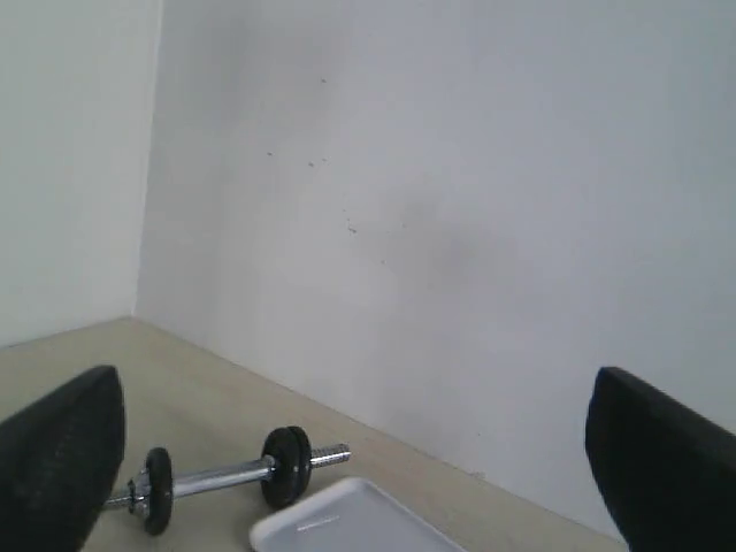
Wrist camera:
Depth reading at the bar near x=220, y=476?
Estimated at 68.9 cm.

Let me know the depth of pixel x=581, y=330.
Roughly 74.8 cm.

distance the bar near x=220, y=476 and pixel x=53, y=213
About 64.8 cm, straight-line.

